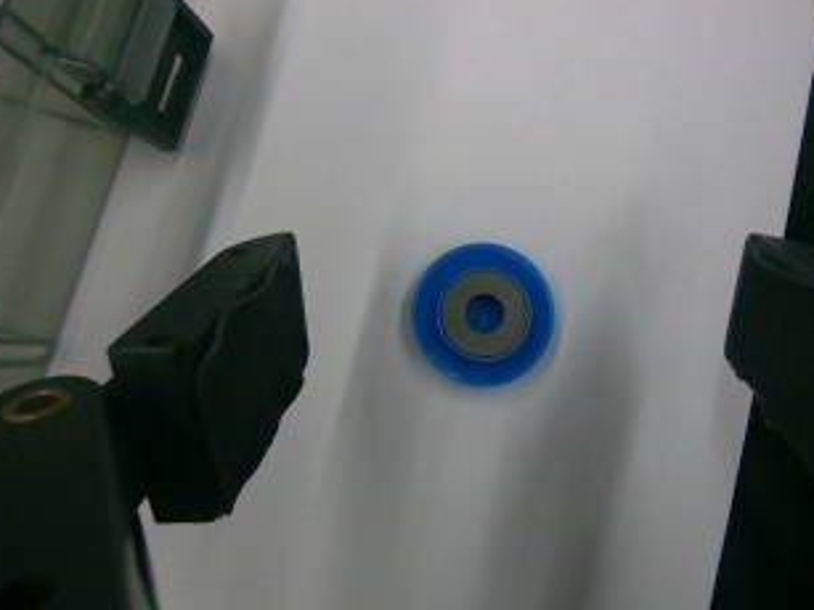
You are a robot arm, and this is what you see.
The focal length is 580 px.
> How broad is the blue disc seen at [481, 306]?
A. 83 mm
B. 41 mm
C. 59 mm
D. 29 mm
D
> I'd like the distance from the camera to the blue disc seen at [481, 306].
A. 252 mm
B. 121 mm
B
